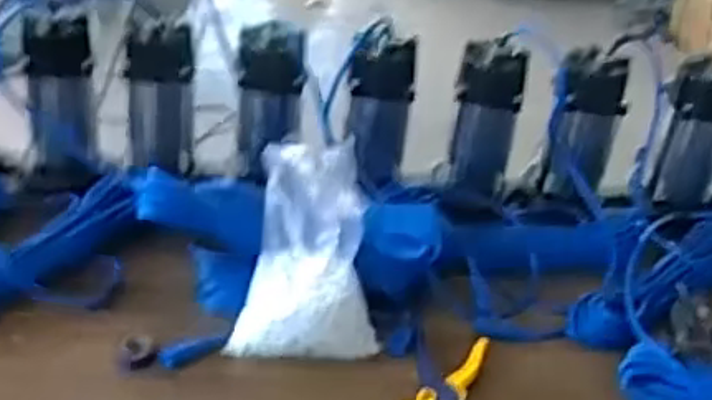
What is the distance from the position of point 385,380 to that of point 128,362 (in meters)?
0.28

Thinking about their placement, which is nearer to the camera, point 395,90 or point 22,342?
point 22,342

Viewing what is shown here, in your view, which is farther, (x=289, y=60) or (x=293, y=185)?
(x=289, y=60)

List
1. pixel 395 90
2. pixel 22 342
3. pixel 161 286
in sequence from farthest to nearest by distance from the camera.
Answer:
1. pixel 395 90
2. pixel 161 286
3. pixel 22 342

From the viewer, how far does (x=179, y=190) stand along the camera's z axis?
1.16 m

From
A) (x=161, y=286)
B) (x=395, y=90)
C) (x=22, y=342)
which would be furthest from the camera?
(x=395, y=90)

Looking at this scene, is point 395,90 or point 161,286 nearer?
point 161,286

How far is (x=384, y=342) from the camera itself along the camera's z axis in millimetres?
1110

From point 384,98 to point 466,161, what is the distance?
0.16m

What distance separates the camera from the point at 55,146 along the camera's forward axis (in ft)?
4.28

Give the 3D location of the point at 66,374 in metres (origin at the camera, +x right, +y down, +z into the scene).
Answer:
(-0.299, 0.180, 0.996)

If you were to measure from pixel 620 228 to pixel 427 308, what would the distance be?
28.0cm

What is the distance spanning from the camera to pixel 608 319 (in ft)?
3.71

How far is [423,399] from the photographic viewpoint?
101.1 centimetres

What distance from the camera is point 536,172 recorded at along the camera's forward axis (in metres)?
1.36

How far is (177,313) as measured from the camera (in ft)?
3.66

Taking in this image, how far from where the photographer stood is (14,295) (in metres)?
1.09

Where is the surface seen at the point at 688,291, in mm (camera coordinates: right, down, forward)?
(416, 115, 1201)

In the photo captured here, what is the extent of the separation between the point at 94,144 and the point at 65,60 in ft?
0.41

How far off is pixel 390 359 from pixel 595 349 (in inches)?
9.71

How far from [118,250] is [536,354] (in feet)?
1.71

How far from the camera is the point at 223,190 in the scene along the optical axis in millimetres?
1269

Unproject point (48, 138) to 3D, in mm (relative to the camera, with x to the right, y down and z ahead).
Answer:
(-415, -84, 1305)
